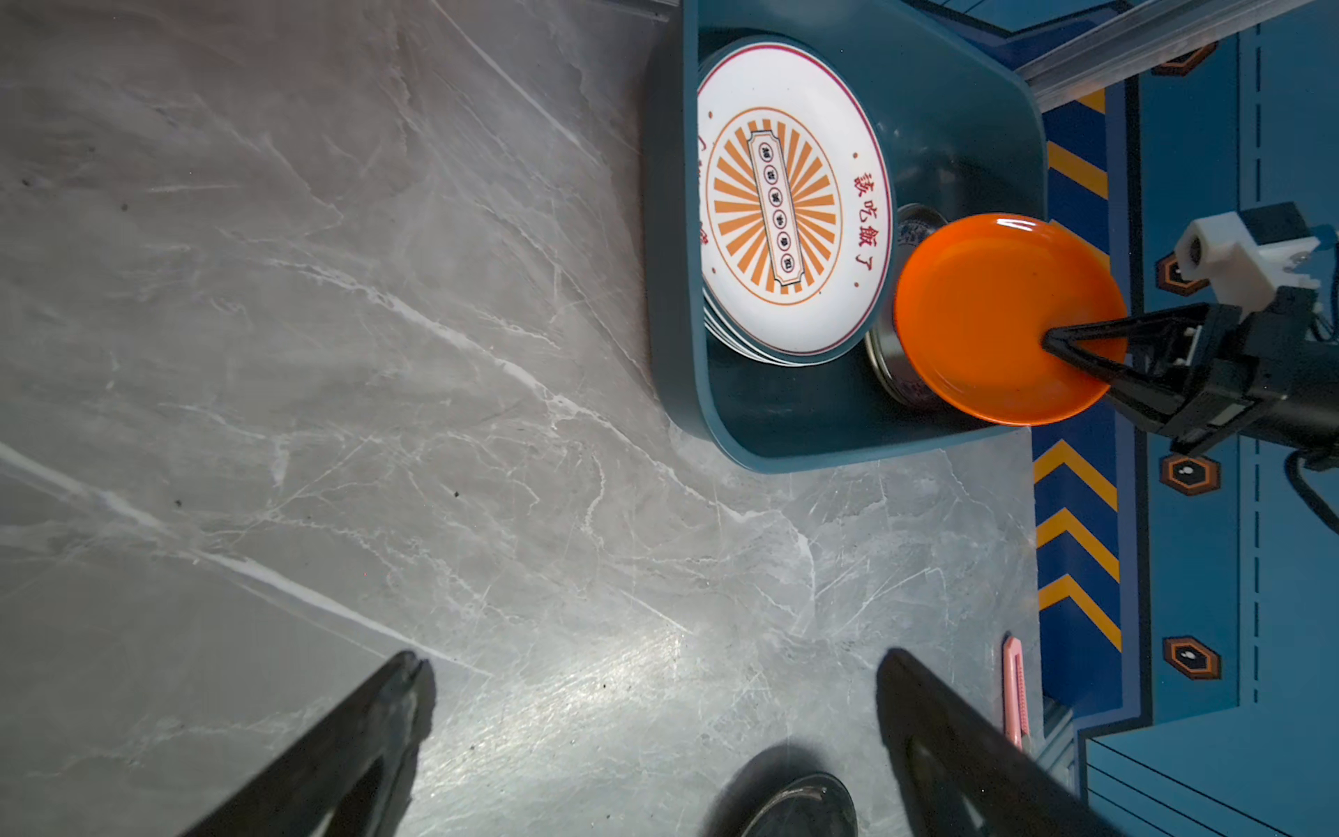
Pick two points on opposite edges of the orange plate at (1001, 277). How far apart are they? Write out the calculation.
Real span ~ 14.4 cm
Edge pixels: (983, 418), (1031, 219)
Span in the image = sqrt((1031 - 983)**2 + (418 - 219)**2) = 205 px
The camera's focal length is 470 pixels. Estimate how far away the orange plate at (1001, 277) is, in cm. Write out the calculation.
Distance from the camera = focal length * real span / span in the image = 470 * 14.4 / 205 = 33.0 cm
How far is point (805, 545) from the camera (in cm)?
35.6
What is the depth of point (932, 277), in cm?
35.5
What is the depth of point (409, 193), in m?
0.218
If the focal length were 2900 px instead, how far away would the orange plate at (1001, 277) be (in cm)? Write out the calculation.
Distance from the camera = focal length * real span / span in the image = 2900 * 14.4 / 205 = 203.7 cm
